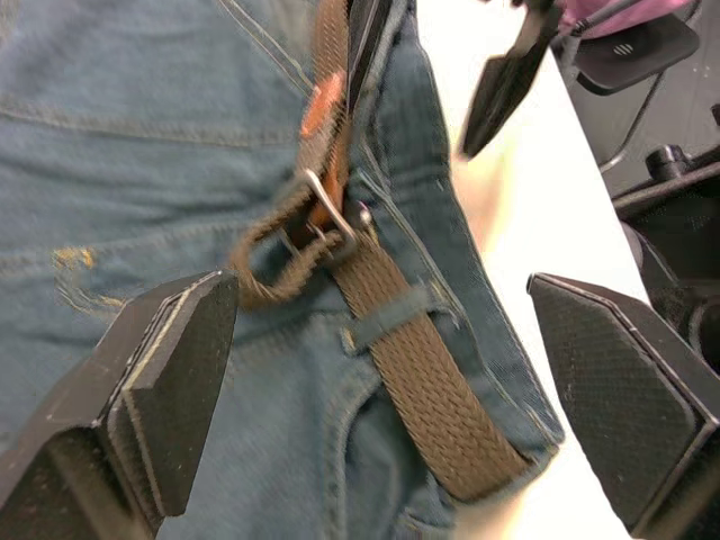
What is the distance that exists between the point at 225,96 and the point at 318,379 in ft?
0.645

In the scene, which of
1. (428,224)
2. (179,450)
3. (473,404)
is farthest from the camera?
(428,224)

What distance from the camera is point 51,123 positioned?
0.261m

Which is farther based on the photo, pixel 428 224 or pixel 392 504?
pixel 428 224

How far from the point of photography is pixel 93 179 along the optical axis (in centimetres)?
24.9

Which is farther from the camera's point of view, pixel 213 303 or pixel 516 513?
pixel 516 513

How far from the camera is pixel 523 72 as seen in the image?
189 millimetres

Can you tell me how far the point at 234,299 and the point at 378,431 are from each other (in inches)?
4.81

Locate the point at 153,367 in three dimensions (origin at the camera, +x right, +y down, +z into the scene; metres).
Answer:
(-0.029, 0.014, 0.062)

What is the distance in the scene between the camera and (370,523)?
0.181 metres

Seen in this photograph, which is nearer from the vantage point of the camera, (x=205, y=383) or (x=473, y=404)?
(x=205, y=383)

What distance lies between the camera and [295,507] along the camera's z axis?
18.6 centimetres

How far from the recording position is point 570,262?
0.893ft

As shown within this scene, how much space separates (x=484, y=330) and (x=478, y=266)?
0.037 metres

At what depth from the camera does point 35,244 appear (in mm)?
227

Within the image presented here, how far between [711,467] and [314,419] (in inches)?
6.34

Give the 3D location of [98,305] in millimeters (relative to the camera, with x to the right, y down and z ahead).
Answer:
(-126, 18, 214)

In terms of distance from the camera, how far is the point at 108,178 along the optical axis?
0.250 meters

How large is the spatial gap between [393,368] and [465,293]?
68 millimetres

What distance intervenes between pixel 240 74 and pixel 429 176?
0.152 m

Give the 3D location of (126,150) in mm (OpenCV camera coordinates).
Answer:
(-137, -70, 260)

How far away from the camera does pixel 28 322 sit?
0.208 meters

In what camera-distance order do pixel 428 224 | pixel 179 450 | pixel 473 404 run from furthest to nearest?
pixel 428 224
pixel 473 404
pixel 179 450
